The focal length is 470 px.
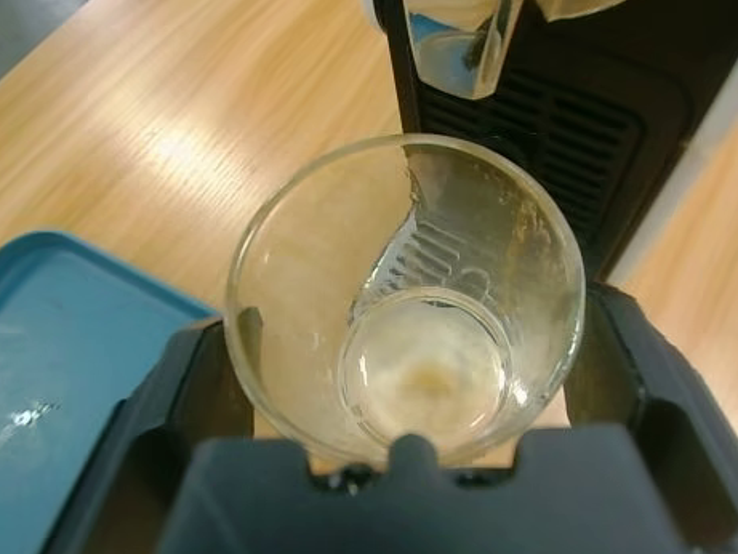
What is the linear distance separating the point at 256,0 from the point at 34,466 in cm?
31.3

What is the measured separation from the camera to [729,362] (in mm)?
190

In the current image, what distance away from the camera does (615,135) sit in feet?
0.412

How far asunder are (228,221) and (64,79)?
0.178 meters

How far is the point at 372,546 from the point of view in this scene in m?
0.044

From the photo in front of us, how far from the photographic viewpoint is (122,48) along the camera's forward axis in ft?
1.155

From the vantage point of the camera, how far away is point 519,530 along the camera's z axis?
0.044m

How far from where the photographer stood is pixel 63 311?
25.7 cm

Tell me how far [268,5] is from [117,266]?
0.208 meters

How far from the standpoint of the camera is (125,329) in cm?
24.5

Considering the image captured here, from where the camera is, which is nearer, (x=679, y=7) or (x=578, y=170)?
(x=679, y=7)

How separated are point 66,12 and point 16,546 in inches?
79.91

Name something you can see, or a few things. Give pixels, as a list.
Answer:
- clear glass [407, 297]
- coffee [428, 380]

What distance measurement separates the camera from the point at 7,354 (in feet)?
0.821

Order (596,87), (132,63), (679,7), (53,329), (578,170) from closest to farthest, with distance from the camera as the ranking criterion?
(679,7)
(596,87)
(578,170)
(53,329)
(132,63)

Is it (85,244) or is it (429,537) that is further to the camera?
(85,244)

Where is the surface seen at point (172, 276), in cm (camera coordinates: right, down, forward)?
(-10.2, 0.0, 25.9)

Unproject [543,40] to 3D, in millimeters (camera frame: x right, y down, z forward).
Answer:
(41, -55, 117)
